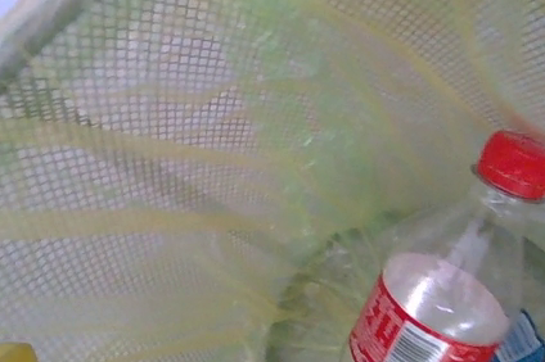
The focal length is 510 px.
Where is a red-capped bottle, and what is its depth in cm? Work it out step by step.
Location: (444, 303)
Endpoints: (374, 289), (495, 349)
Size in pixels = √((495 - 374)² + (349 - 289)²) = 135 px
Physical size ≈ 5.7 cm
Depth = focal length · physical size / size in pixels = 510 · 5.7 / 135 = 21.5 cm
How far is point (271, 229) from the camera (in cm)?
28.3
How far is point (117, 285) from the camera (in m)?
0.19
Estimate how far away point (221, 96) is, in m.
0.17
